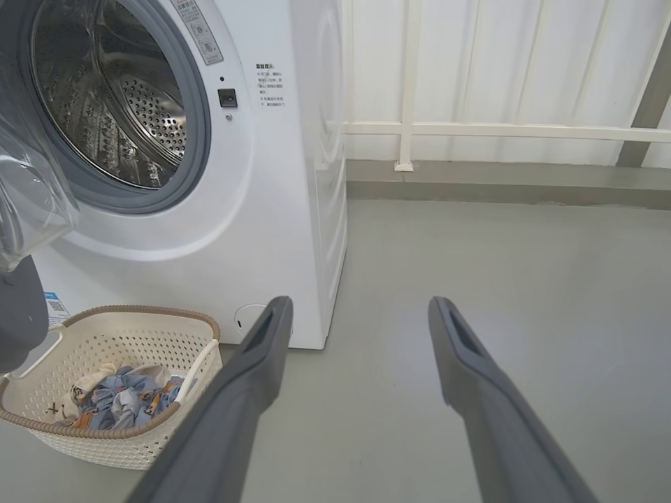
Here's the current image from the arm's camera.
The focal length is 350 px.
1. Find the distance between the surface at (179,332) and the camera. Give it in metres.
Roughly 0.593 metres
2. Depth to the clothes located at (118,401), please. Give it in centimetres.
Roughly 50.7 centimetres
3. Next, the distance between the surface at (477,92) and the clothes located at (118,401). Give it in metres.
Roughly 1.267 metres
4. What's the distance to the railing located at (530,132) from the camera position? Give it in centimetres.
Roughly 110.7 centimetres
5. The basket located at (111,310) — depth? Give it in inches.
Roughly 23.2 inches
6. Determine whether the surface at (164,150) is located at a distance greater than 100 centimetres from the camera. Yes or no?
No
